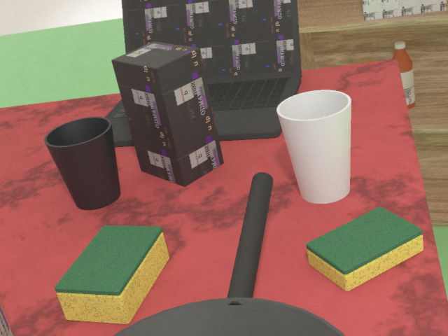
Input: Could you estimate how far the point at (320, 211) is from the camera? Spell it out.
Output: Seven hundred eighty millimetres
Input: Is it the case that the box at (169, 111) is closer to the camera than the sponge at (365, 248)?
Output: Nope
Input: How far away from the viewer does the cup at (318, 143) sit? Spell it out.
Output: Seven hundred forty-eight millimetres
